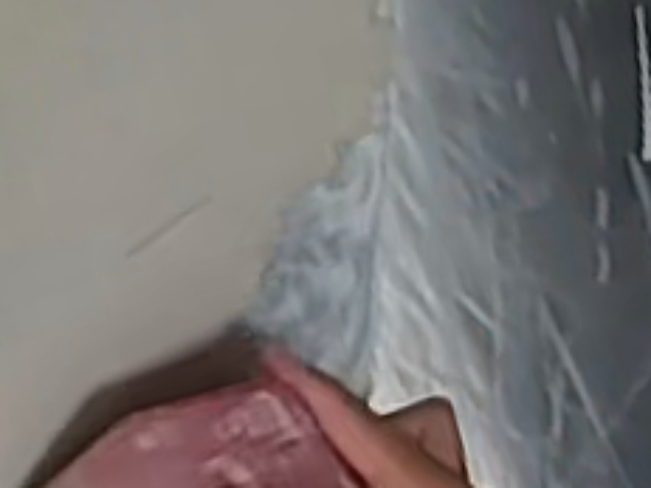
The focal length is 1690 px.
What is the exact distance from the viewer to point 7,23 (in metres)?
0.388

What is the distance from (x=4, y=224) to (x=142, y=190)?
3.9cm

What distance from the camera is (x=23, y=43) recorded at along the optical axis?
39.3 centimetres

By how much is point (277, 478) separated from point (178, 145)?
4.18 inches

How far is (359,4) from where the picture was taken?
45.8cm

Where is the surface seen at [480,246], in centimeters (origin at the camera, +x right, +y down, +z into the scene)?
(6.2, 0.1, 68.0)

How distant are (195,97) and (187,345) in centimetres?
8.0

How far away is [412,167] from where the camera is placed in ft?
2.285

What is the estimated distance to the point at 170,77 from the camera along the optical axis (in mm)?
426

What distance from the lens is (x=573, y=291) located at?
654mm

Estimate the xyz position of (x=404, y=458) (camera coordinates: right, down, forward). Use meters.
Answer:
(0.022, 0.061, 0.482)

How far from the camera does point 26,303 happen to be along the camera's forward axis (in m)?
0.433

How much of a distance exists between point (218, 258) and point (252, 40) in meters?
0.065

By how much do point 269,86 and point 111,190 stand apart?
5.3cm

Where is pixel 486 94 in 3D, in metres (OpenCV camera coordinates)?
(0.059, -0.055, 0.622)

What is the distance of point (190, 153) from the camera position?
0.442 metres

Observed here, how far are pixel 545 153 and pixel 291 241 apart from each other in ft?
0.522

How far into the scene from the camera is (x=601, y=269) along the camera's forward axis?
2.078ft
